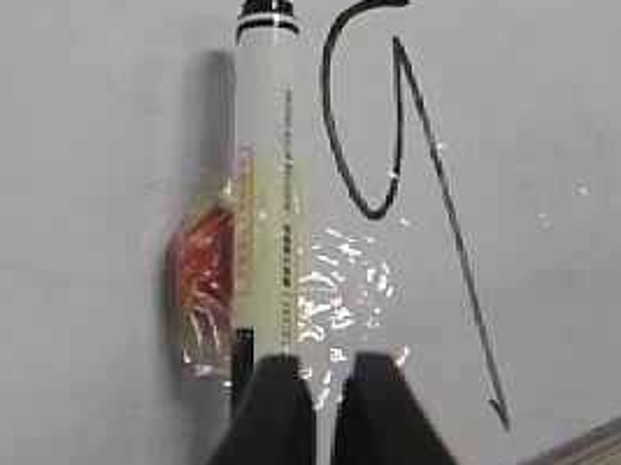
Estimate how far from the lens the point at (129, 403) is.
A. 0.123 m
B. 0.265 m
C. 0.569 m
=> B
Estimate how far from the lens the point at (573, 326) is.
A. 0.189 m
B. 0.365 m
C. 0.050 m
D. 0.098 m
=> B
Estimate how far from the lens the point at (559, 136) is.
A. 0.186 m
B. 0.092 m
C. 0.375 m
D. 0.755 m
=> C
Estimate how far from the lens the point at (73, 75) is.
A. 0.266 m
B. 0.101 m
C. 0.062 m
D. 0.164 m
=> A
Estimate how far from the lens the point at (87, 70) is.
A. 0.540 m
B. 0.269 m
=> B
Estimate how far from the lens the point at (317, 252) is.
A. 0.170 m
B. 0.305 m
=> B
